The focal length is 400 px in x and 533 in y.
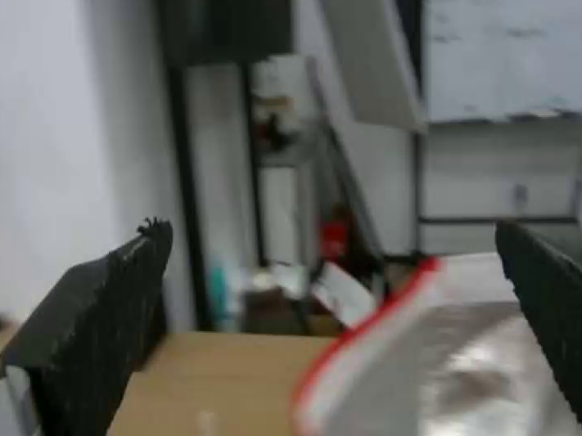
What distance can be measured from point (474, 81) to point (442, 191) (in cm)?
62.8

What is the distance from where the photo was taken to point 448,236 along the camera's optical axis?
9.596 ft

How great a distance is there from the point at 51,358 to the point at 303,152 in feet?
6.565

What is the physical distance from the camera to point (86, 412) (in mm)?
83

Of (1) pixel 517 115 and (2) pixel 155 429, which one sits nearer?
(2) pixel 155 429

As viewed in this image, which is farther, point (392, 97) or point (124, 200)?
point (392, 97)

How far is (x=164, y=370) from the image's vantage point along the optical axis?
75.2 cm

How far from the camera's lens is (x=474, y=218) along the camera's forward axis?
2856 millimetres

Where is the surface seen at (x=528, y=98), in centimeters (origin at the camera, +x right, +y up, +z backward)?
(151.8, 57.3, -249.1)

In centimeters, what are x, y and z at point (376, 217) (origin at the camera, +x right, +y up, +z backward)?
(65.9, 0.5, -302.1)

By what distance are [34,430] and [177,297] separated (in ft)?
3.243

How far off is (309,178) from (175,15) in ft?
5.122

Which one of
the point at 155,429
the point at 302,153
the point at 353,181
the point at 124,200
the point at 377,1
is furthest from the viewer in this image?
the point at 353,181

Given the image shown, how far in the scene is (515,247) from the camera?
11.4 centimetres

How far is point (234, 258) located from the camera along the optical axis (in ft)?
4.457

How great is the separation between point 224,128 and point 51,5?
1.936ft

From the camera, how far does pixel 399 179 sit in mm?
2919

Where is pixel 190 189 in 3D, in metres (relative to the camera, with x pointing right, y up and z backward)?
(-0.224, 0.048, -0.909)

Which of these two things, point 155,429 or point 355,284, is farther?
point 355,284

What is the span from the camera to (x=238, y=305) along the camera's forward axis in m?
1.187

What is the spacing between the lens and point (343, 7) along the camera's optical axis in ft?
5.304

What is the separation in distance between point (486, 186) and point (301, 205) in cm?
155.7

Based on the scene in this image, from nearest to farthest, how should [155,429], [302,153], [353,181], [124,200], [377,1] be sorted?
1. [155,429]
2. [124,200]
3. [377,1]
4. [302,153]
5. [353,181]
